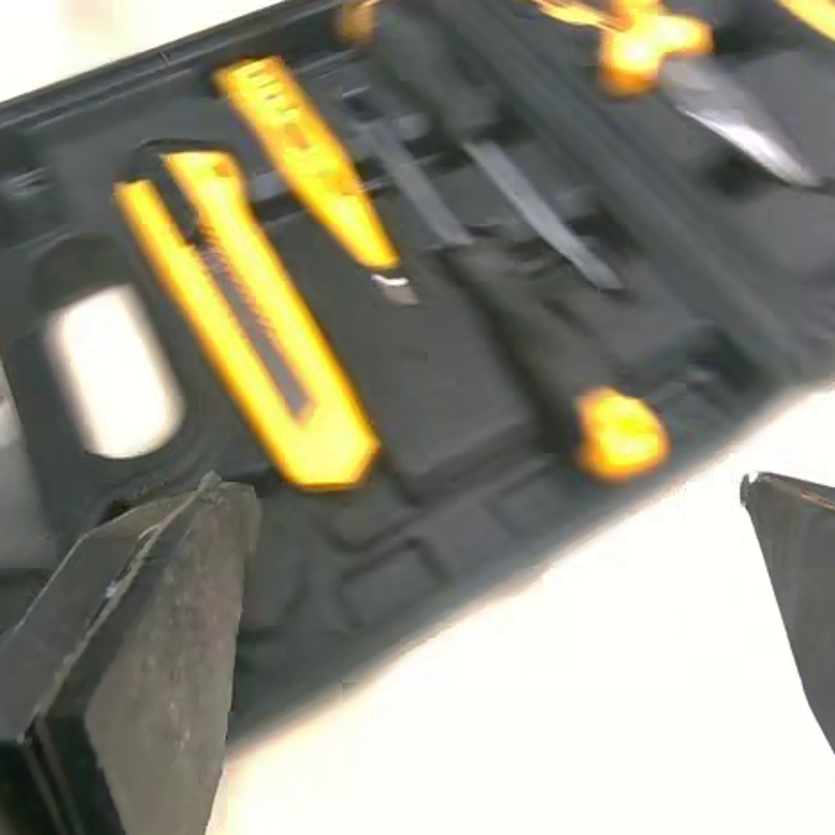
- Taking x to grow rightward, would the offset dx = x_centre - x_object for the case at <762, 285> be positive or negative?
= negative
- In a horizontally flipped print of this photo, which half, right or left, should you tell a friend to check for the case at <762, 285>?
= left
